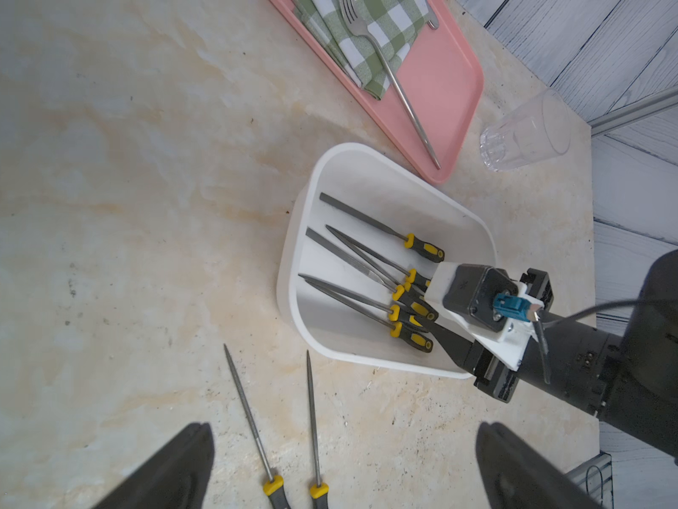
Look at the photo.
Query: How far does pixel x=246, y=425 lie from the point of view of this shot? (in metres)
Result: Looks like 0.230 metres.
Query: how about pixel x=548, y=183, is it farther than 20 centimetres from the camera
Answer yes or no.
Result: yes
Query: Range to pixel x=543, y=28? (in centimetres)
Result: About 51.2 centimetres from the camera.
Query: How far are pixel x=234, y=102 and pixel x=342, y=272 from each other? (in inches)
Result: That's roughly 6.9 inches.
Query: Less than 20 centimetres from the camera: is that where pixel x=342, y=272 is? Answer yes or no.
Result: no
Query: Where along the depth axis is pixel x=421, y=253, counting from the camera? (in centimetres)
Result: Its depth is about 34.5 centimetres.
